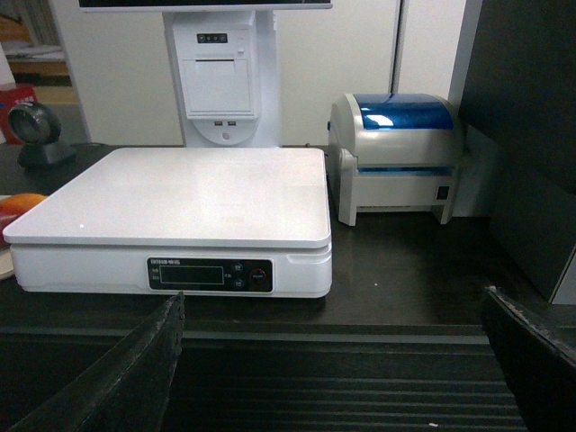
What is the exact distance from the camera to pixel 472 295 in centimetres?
42.3

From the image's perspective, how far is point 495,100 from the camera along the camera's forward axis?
1.354 feet

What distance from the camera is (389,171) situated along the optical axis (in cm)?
51.7

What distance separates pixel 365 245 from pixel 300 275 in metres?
0.167

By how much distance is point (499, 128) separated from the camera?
0.402 meters

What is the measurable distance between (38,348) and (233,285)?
0.238 m

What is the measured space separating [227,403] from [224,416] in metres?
0.025

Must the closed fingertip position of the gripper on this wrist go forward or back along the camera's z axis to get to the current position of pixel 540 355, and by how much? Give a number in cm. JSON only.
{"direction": "back", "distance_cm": 2.4}

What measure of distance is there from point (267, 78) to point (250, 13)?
0.099m

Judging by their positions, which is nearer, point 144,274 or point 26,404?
point 144,274

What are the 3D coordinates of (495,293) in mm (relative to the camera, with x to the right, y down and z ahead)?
(54, 19, 97)

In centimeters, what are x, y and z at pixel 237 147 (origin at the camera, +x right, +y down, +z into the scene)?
(-10.6, -14.4, 68.1)

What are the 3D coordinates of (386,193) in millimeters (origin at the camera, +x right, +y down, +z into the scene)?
(134, -45, 529)

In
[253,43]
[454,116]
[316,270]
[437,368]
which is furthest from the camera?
[253,43]

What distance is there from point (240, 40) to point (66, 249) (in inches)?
15.51

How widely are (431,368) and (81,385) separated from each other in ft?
1.385

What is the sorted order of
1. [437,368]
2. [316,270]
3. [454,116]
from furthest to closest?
[454,116], [437,368], [316,270]

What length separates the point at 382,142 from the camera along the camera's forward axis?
0.492 metres

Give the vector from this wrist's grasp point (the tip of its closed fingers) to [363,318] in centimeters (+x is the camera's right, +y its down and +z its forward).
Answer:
(6.6, 7.9, 29.2)

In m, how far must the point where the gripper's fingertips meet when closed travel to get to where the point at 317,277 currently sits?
0.284

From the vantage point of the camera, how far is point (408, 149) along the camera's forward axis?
496 millimetres

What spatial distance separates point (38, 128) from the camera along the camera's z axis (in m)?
0.747

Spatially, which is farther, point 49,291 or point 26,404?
point 26,404

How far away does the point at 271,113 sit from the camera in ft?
2.127

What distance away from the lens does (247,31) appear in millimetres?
557

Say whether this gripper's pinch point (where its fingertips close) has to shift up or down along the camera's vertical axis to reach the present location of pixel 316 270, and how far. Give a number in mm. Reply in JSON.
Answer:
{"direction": "down", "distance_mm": 26}

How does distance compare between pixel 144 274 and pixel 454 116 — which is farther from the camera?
pixel 454 116
